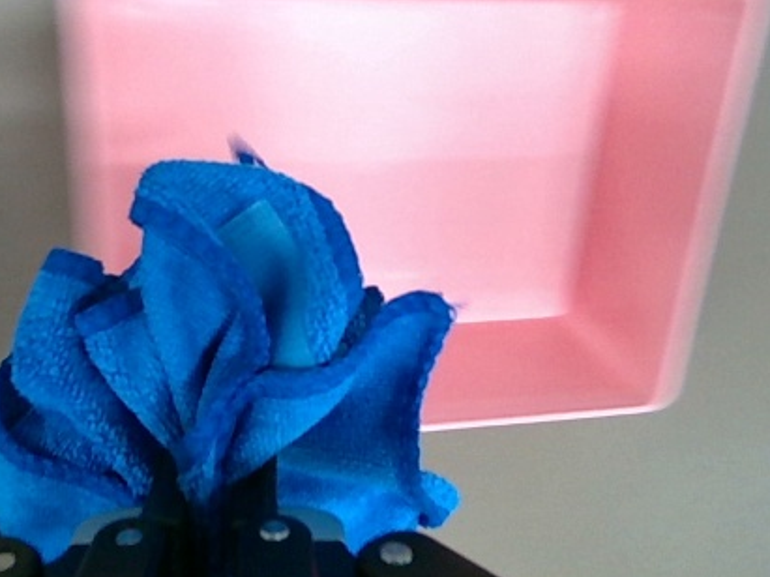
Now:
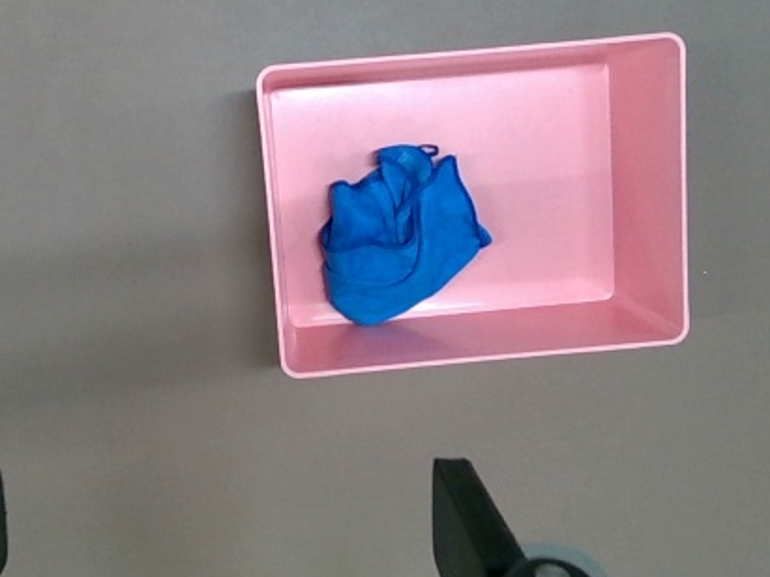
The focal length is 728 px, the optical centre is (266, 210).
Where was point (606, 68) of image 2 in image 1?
[619, 11]
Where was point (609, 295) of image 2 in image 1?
[557, 314]
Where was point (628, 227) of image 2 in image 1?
[600, 236]
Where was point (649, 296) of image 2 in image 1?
[615, 335]
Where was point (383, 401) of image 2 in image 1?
hidden
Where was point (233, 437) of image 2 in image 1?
hidden
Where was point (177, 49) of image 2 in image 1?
out of view
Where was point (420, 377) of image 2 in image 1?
hidden
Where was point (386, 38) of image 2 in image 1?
out of view
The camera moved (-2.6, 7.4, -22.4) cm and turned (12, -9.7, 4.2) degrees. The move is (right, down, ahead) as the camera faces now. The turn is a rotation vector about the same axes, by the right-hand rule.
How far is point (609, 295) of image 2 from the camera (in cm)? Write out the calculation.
In image 1: (557, 314)
Lens distortion: small
Corrected for the turn = (557, 314) rotated by (-12, 9.7, -4.2) degrees = (748, 464)
Shift in y = 464 - 295 = 169 px
Pixels from centre = 464 - 210 = 254 px
Depth = (focal length · move down - pixels from centre · move ahead) / shift = (728 · 7.4 - 254 · (-22.4)) / 169 = (5387.2 - (-5689.6)) / 169 = 11076.8 / 169 = 65.5 cm
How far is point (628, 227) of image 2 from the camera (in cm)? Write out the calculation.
In image 1: (600, 236)
Lens distortion: small
Corrected for the turn = (600, 236) rotated by (-12, 9.7, -4.2) degrees = (783, 370)
Shift in x = 783 - 628 = 155 px
Pixels from centre = 783 - 266 = 517 px
Depth = (focal length · move right - pixels from centre · move ahead) / shift = (728 · (-2.6) - 517 · (-22.4)) / 155 = (-1892.8 - (-11580.8)) / 155 = 9688 / 155 = 62.5 cm
